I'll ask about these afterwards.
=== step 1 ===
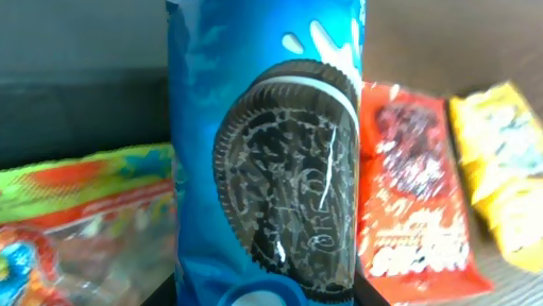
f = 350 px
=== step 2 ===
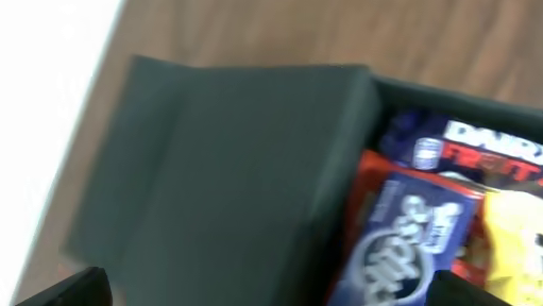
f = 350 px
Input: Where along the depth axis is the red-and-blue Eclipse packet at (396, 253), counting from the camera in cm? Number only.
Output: 14.6
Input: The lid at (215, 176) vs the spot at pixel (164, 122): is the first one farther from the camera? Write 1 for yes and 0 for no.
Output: 0
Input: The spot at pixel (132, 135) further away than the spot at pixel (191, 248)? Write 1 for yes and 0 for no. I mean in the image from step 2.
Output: 1
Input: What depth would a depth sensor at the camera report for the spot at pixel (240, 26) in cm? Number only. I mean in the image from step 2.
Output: 29.3
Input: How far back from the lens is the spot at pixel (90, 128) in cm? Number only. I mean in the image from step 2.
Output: 34.2
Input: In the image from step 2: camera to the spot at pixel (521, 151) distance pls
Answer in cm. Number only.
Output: 13.7
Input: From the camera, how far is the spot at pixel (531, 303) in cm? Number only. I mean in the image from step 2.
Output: 13.1
